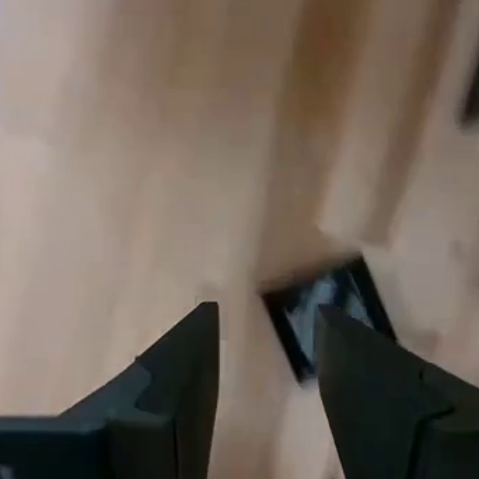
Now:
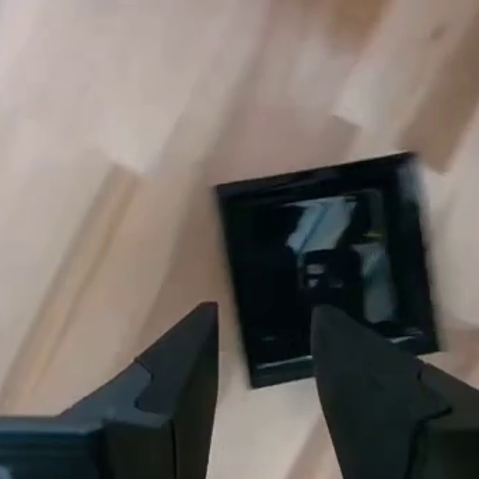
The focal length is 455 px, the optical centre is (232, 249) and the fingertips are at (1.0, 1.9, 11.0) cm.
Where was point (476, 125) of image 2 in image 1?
[401, 219]
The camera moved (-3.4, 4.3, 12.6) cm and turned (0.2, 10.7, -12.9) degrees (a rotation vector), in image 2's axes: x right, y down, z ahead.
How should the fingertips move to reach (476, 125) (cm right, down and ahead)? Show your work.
Match in image 1: (401, 219)
Lens distortion: small
Without the rotation = (401, 219) rotated by (-0.2, -10.7, 12.9) degrees = (312, 249)
Parallax in x = 312 − 476 = -164 px
Pixels from centre = 312 − 232 = 80 px
Depth = (focal length × move right − pixels from centre × move ahead) ÷ parallax = (455 × (-3.4) − 80 × 12.6) ÷ (-164) = (-1547 − 1008) ÷ (-164) = -2555 ÷ (-164) = 15.6 cm
Right of the camera = (x − centre x) × depth ÷ focal length = (476 − 232) × 15.6 ÷ 455 = 8.4 cm
Down from the camera = (y − centre y) × depth ÷ focal length = (125 − 249) × 15.6 ÷ 455 = -4.3 cm
From the fingertips = (right, down, depth) − fingertips = (8.4, -4.3, 15.6) − (1.0, 1.9, 11.0) = (7.4, -6.2, 4.6) cm
Between the fingers? no
